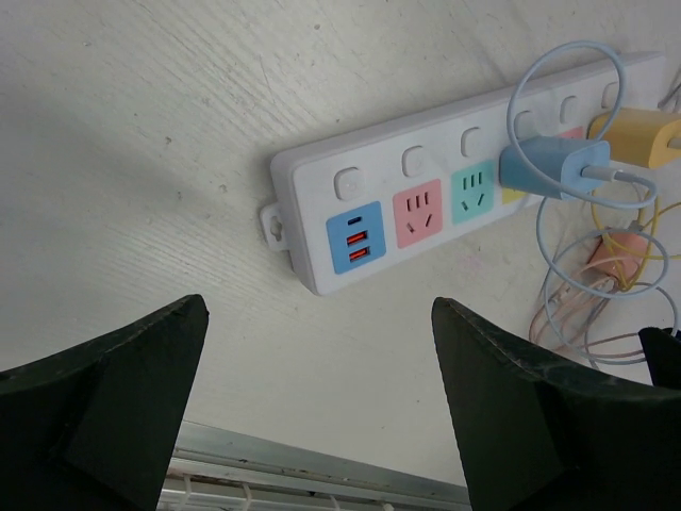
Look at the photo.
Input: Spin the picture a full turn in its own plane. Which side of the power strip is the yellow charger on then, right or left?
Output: right
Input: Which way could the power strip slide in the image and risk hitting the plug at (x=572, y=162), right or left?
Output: right
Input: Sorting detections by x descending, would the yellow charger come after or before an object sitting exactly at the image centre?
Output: before
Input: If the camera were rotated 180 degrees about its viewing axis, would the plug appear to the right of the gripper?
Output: no
